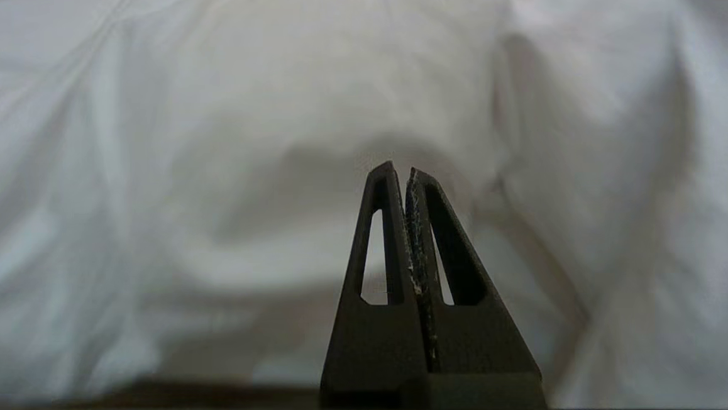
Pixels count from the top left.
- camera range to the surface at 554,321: 0.312 meters.
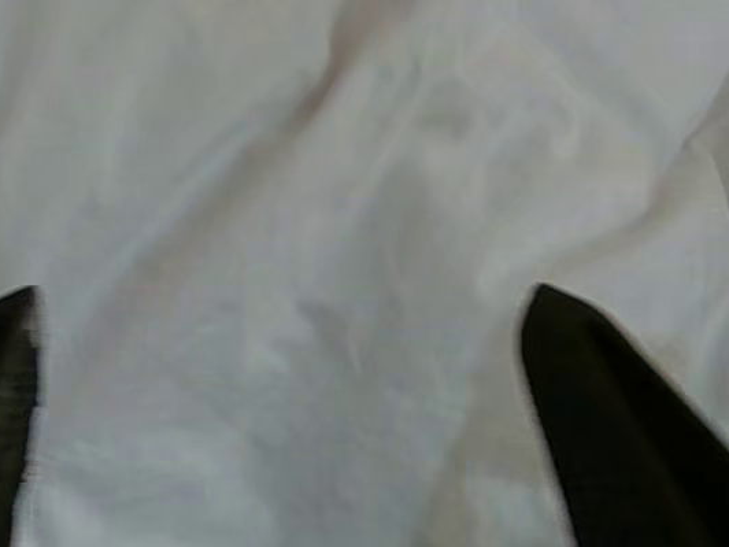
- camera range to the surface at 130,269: 0.306 meters.
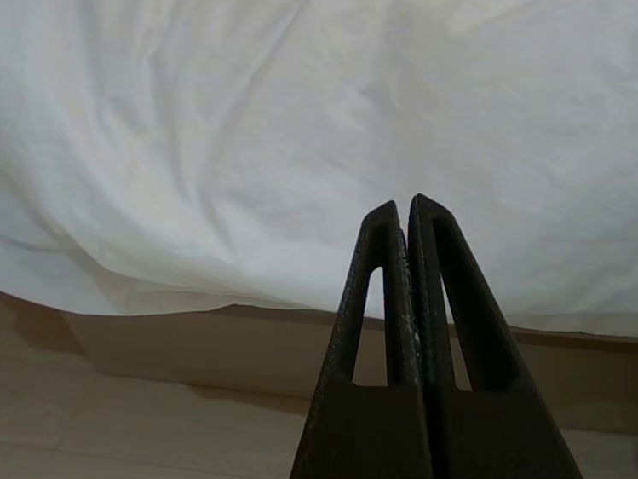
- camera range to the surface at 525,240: 0.343 meters.
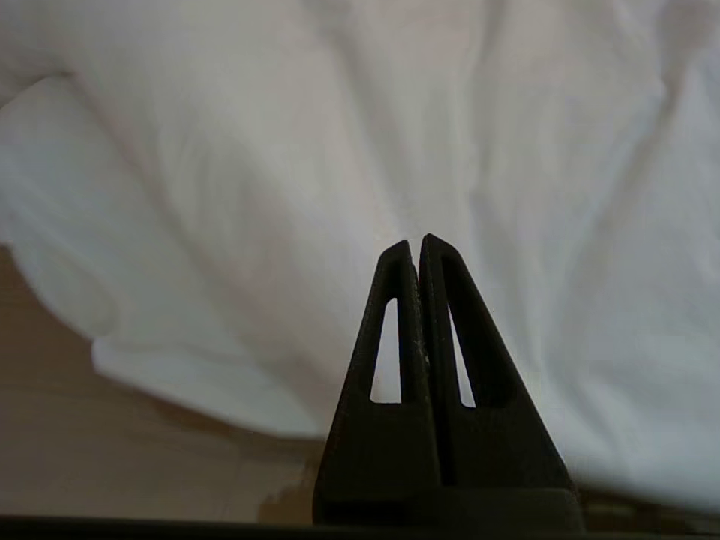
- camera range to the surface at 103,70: 0.328 meters.
